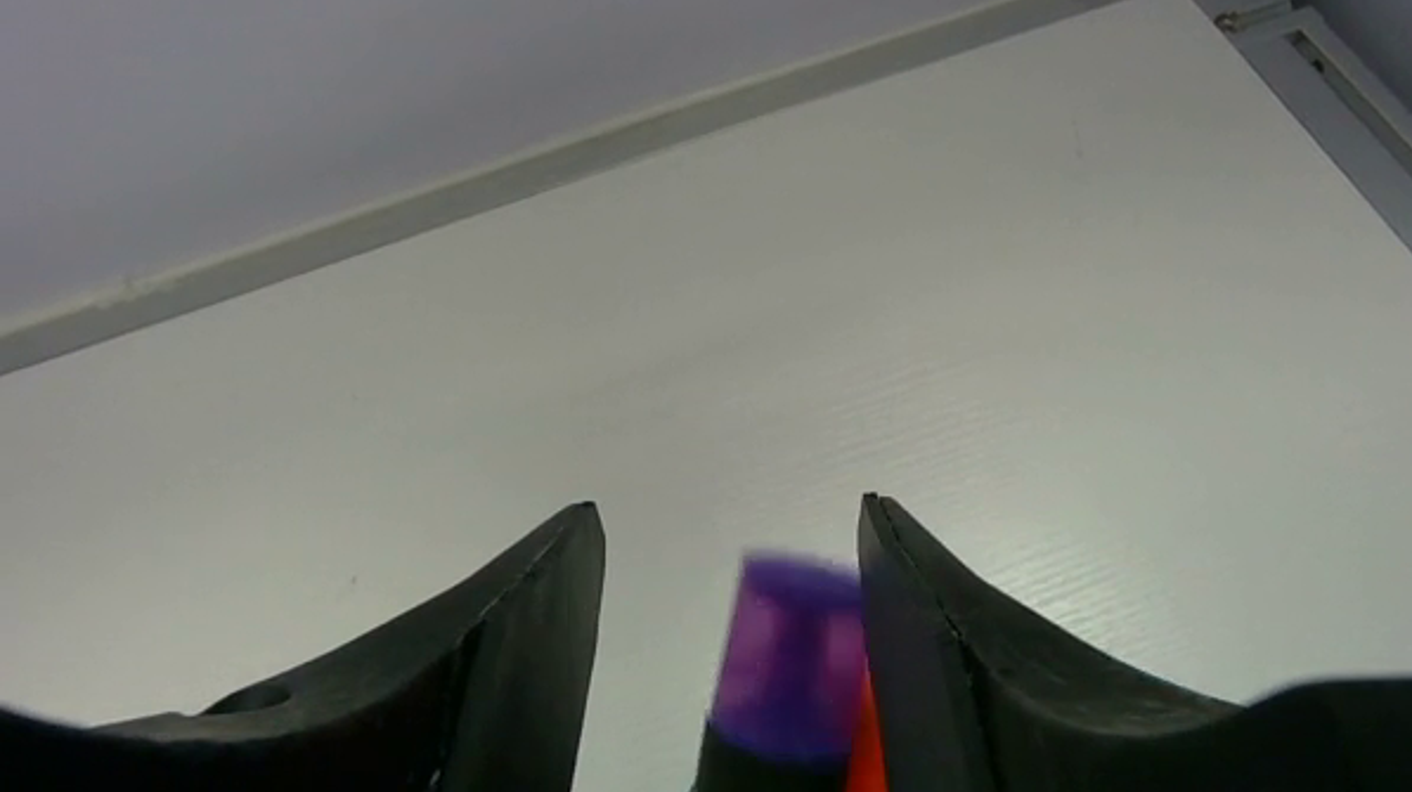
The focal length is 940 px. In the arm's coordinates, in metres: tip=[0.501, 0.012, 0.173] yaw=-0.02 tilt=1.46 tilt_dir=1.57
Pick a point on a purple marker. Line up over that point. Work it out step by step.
Purple marker: pixel (781, 726)
Spot straight below the gripper: (754, 581)
Gap right in the image ≈ 0.003 m
Gap up in the image ≈ -0.025 m
Image right, in the arm's axes = (cos(yaw), sin(yaw)) = (cos(-0.02), sin(-0.02)) = (1.000, -0.020)
Image up, in the arm's axes = (-sin(yaw), cos(yaw)) = (0.020, 1.000)
Move = gap right × image right + gap up × image up = 0.003 × (1.000, -0.020) + (-0.025) × (0.020, 1.000) = (0.003, -0.025) m
Target = tip + move = (0.501, 0.012) + (0.003, -0.025) = (0.504, -0.013) m
Length of the move = √(0.003² + (-0.025)²) = 0.025 m
Lined up before the move (within 0.02 m)? 0.025 ≥ 0.02, so no
